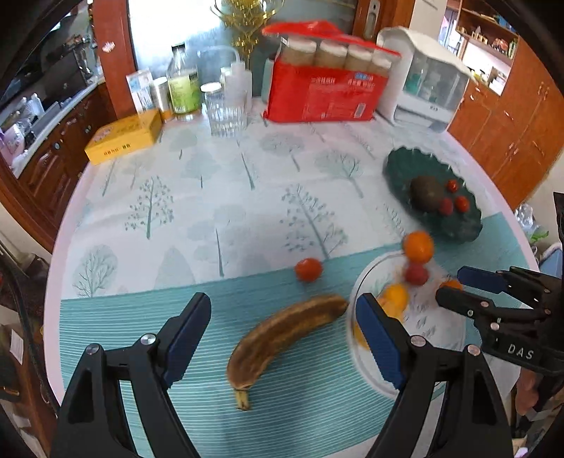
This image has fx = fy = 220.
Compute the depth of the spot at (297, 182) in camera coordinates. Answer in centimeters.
Roughly 33.1 cm.
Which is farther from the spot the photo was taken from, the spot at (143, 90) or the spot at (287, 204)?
The spot at (143, 90) is the more distant one.
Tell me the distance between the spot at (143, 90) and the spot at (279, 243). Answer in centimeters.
They're about 50.7 cm apart.
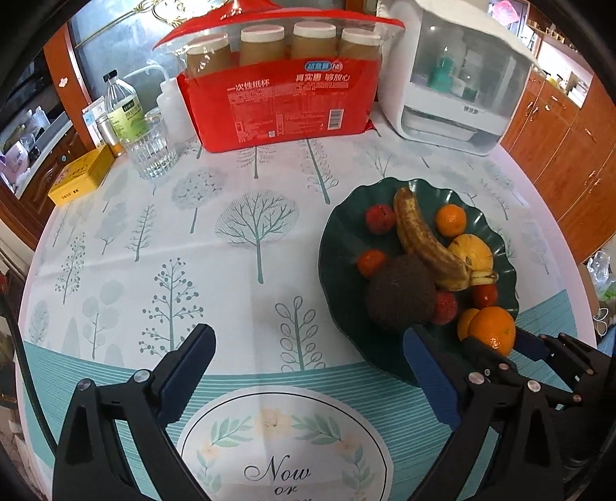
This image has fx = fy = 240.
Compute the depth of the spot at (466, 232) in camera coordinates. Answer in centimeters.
Roughly 25.1 cm.
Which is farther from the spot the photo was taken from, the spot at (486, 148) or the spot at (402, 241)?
The spot at (486, 148) is the more distant one.
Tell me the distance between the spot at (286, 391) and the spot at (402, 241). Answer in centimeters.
They're about 18.3 cm apart.
